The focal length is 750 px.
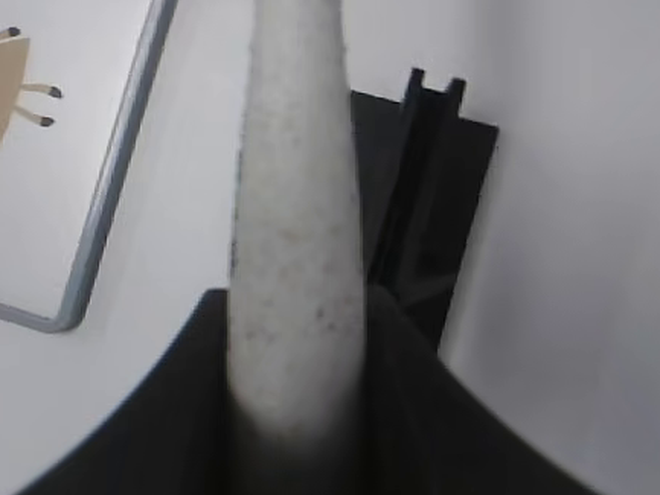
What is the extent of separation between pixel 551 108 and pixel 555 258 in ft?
0.245

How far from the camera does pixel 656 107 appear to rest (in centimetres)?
37.1

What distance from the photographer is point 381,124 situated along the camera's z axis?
1.212ft

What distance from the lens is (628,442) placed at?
0.384 meters

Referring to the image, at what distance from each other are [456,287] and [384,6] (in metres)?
0.147

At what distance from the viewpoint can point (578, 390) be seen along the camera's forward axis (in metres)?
0.384

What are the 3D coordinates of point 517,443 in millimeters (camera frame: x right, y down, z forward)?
(19, 20, 80)

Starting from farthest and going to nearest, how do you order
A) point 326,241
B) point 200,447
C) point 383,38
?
point 383,38
point 326,241
point 200,447

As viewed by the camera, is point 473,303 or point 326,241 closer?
point 326,241

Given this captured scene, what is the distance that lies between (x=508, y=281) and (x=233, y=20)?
0.193 metres

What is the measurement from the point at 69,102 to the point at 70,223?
0.205 feet

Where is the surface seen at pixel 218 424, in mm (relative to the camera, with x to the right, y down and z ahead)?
(-14, 21, 93)

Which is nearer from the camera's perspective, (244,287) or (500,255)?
(244,287)

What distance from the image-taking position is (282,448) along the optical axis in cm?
9.4

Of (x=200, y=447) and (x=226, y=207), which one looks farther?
(x=226, y=207)

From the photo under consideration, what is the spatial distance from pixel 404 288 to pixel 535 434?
0.553 ft

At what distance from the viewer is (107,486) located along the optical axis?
7.1 cm

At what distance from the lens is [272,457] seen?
0.094 meters

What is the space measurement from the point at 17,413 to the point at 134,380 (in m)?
0.066

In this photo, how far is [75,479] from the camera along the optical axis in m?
0.072

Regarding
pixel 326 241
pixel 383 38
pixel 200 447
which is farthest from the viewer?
pixel 383 38

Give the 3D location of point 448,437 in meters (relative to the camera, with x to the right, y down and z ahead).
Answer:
(0.012, 0.020, 0.080)

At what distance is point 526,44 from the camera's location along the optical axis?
1.221 ft
